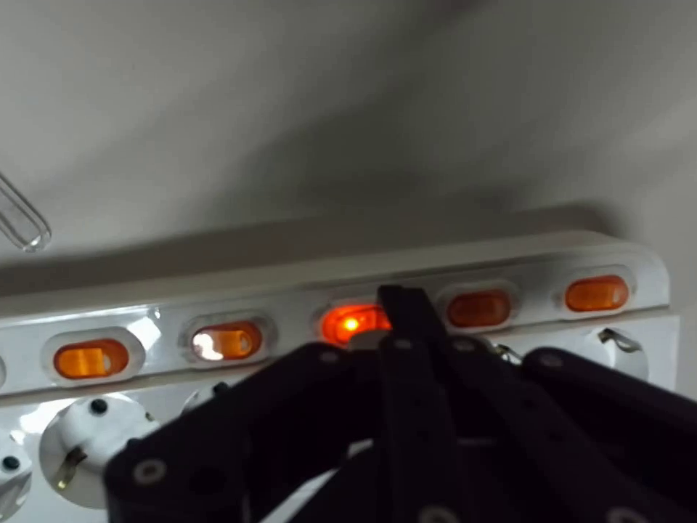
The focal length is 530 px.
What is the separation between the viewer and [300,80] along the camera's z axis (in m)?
0.19

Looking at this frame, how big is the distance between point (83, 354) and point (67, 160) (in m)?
0.07

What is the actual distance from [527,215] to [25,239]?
188mm

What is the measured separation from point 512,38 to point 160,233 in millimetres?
147

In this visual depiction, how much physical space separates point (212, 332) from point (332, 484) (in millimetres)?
89

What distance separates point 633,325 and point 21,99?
0.720 feet

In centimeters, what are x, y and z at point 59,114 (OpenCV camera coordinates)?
(-9.8, -5.0, 17.3)

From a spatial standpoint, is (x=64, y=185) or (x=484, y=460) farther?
(x=64, y=185)

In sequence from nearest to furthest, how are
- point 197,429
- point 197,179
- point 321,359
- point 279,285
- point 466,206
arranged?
point 197,429, point 321,359, point 279,285, point 197,179, point 466,206

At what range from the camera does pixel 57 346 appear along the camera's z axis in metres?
0.16

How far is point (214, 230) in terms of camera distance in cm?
19.3

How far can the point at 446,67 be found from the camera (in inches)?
7.79

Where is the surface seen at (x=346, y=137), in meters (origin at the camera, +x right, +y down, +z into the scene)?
(-0.001, -0.045, 0.196)

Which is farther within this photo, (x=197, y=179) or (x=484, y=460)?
(x=197, y=179)

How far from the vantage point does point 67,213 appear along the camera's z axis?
181mm

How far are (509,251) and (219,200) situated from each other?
4.02 inches

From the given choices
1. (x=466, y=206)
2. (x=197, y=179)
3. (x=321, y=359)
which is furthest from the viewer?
(x=466, y=206)

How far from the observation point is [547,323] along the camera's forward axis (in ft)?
0.61

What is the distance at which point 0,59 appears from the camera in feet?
0.54

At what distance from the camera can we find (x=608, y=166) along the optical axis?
8.65 inches

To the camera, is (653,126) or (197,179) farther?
(653,126)

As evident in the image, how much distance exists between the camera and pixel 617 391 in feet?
0.37

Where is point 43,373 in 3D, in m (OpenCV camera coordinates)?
(-0.094, 0.034, 0.158)
